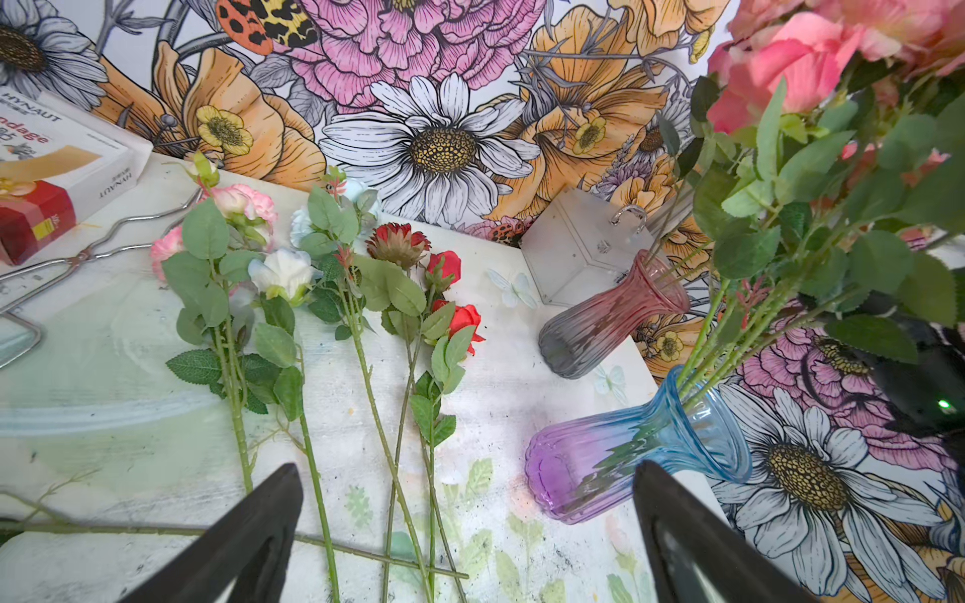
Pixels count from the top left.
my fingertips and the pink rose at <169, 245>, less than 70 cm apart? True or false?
true
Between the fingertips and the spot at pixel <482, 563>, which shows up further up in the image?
the fingertips
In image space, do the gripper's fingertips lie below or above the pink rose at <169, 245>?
below
